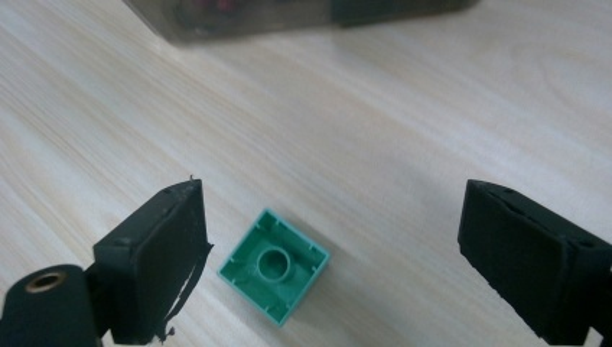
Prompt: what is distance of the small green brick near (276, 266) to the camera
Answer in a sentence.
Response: The small green brick near (276, 266) is at a depth of 0.128m.

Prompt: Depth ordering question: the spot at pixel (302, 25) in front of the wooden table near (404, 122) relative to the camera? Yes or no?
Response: No.

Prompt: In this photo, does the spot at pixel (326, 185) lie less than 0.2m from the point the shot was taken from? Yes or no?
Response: Yes.

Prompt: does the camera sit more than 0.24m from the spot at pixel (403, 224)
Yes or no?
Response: No.

